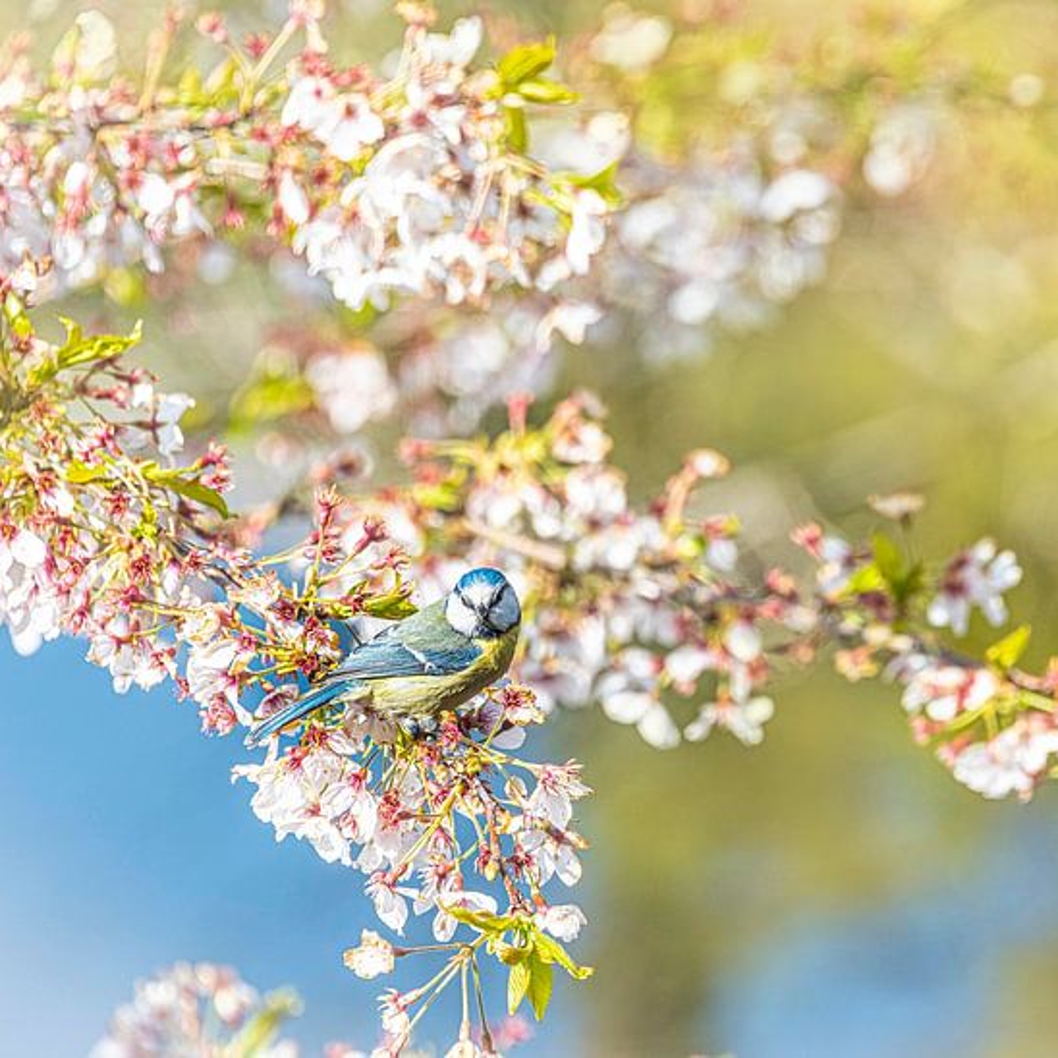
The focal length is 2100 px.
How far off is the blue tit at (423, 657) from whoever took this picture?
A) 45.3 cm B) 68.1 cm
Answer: B
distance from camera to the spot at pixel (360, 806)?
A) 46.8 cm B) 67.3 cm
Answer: B
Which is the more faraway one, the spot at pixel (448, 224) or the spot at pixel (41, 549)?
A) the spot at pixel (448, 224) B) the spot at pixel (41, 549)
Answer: A
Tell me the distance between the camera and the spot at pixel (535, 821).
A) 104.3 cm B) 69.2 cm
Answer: B
